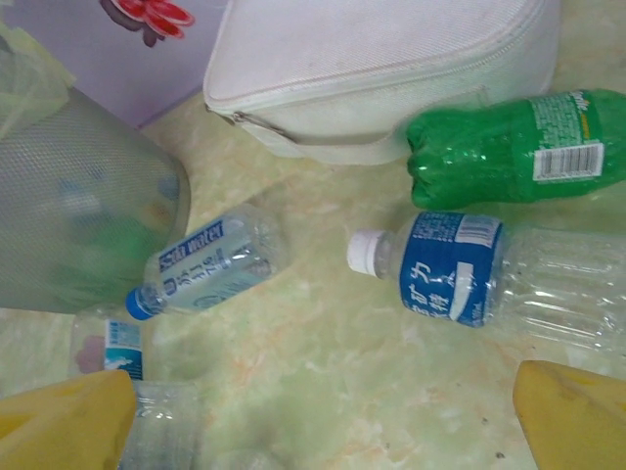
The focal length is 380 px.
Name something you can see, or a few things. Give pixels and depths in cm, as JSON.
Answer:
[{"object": "blue-labelled bottle", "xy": [469, 269], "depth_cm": 19.4}, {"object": "bench", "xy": [324, 343], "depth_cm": 29.0}]

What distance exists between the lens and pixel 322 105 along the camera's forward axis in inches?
10.35

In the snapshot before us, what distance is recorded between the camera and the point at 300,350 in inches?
11.77

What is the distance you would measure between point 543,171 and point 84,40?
50.9 centimetres

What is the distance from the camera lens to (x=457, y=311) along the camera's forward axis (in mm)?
204

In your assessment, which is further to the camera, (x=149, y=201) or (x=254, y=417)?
(x=149, y=201)

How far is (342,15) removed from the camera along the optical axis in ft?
0.854

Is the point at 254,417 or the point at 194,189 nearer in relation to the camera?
the point at 254,417

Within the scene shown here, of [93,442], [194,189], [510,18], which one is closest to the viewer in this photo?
[93,442]

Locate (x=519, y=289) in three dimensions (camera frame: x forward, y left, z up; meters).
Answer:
(0.189, -0.102, -0.027)

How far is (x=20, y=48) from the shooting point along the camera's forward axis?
289 millimetres

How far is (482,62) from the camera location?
0.205 meters

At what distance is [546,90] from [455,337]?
7.04 inches

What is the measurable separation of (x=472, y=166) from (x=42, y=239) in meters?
0.325

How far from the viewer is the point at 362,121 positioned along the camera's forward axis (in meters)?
0.267

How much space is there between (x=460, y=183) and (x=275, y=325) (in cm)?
18.6

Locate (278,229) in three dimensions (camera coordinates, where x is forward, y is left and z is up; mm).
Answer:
(347, 34, 6)

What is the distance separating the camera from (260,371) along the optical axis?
1.020 feet
